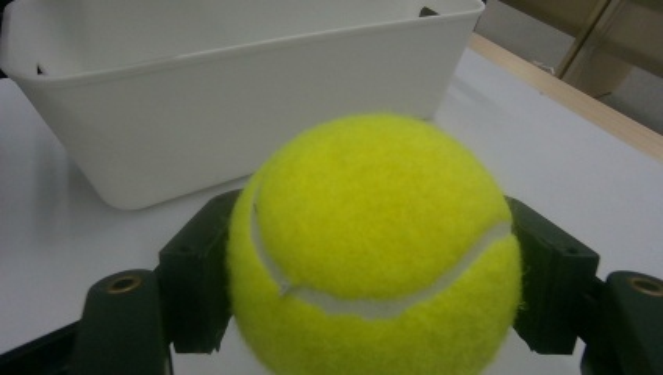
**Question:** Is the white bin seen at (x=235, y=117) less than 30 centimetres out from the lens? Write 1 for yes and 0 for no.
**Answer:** 1

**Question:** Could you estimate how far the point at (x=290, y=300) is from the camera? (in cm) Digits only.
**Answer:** 6.4

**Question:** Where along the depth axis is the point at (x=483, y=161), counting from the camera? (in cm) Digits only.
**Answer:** 27.0

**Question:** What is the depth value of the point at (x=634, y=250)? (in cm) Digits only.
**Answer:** 22.1

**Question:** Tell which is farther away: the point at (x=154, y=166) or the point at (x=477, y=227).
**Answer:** point at (x=154, y=166)

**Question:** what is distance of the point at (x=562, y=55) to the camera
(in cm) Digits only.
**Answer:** 204.3

